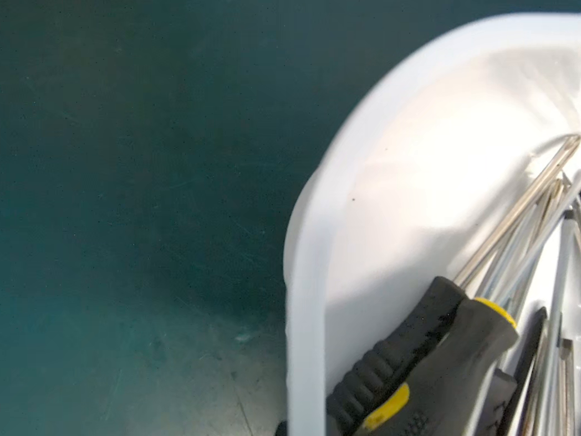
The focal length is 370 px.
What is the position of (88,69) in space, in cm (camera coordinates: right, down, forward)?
(-7.6, -5.3, 14.3)

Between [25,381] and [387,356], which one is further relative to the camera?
[25,381]

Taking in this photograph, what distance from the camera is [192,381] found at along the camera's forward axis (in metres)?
0.149

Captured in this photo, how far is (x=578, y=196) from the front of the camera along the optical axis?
0.134 m

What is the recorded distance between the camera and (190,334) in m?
0.148

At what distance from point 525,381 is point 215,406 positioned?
0.117 meters

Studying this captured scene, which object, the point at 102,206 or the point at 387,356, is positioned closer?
the point at 387,356

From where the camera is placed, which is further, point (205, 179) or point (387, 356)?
point (205, 179)

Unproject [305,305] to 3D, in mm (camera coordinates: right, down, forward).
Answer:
(3, 16, 76)

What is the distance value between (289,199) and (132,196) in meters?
0.060

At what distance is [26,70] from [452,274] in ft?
0.577

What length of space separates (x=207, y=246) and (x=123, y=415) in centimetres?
6.8

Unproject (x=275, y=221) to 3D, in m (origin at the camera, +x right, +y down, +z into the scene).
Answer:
(-0.006, 0.001, 0.147)

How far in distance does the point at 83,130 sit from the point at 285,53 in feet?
0.268

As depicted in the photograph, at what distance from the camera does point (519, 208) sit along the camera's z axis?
0.135 meters

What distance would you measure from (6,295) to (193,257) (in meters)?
0.070

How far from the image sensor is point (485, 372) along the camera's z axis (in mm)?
113

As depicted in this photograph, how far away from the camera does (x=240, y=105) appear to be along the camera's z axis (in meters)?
0.145

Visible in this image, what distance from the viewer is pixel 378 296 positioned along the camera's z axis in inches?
5.31

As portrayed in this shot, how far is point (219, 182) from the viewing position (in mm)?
146

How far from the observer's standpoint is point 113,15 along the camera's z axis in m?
0.143
